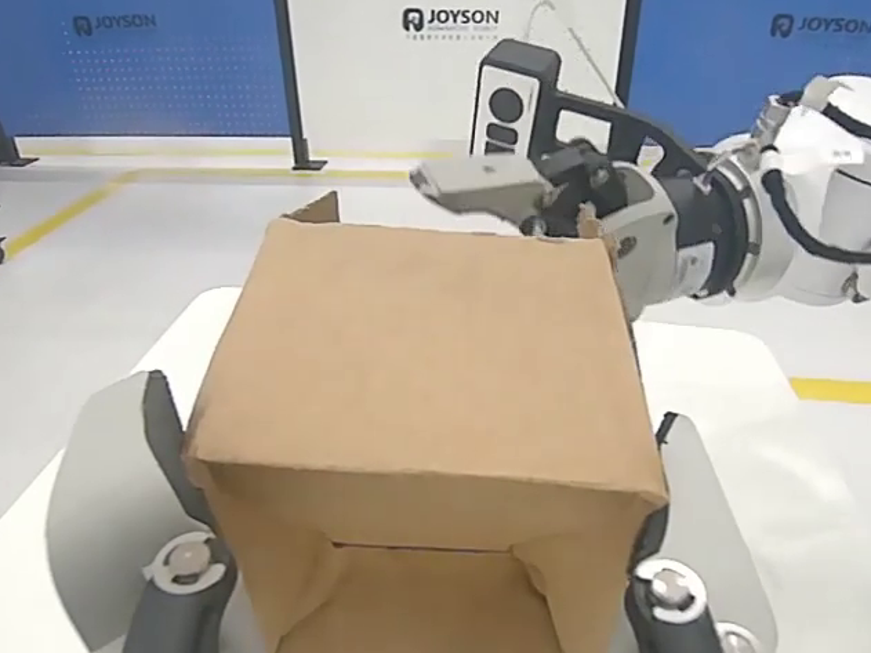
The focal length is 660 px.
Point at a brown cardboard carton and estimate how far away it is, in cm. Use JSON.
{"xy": [423, 457], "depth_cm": 10.4}
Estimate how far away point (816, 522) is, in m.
0.461
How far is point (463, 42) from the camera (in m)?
2.685
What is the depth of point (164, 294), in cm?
205.8
